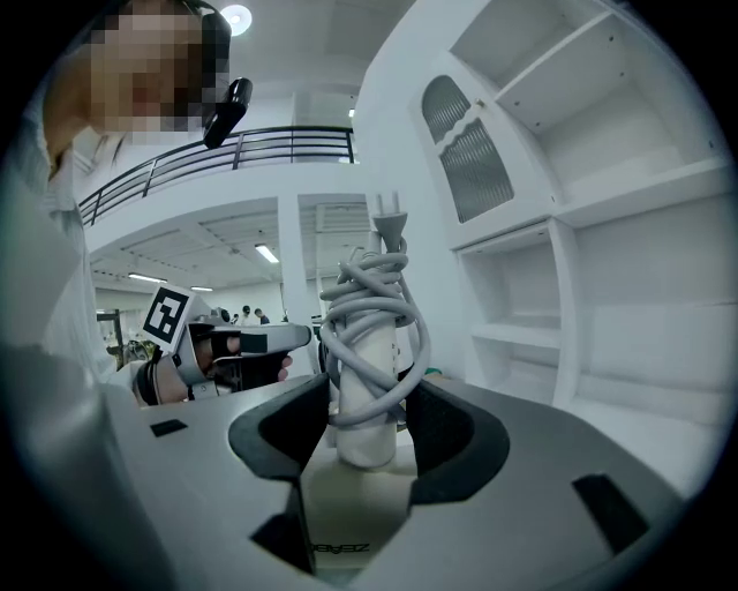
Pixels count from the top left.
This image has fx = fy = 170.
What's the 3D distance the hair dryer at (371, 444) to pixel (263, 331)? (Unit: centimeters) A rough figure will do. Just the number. 15
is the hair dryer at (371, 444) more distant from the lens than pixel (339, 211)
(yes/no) No.
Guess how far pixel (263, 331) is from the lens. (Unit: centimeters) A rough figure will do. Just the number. 16
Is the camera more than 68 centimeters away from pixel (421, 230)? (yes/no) Yes.
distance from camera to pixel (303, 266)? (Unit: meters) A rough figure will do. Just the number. 1.57
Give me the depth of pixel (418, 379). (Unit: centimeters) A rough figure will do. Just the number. 8
